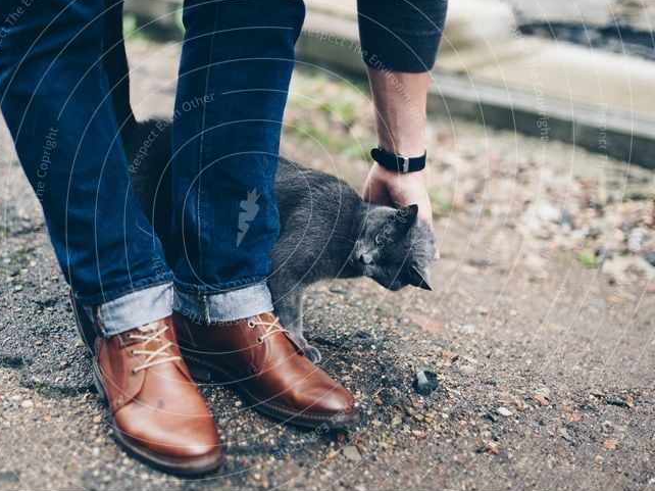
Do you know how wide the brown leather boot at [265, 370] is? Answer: Somewhere near 0.3 ft.
